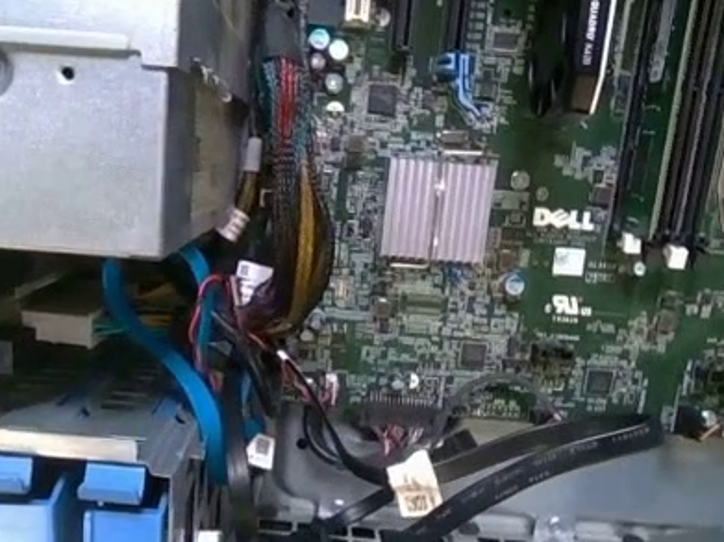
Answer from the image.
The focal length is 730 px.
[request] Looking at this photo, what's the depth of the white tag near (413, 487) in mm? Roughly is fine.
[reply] ~209 mm
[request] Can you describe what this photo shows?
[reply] It shows the inside of a desktop computer, with a green circuit board carrying a finned metal heatsink. A grey metal box sits at the upper left, with blue plastic parts below it. Bundles of coloured wires and flat black and blue cables run between the parts.
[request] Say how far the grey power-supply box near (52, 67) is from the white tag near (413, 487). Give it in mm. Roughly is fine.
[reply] ~145 mm
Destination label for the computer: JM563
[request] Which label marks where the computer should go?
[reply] The computer should go to the place labelled JM563.
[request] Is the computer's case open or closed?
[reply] The case is open, with the parts inside exposed.
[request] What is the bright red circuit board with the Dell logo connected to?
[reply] The board is green, not red.
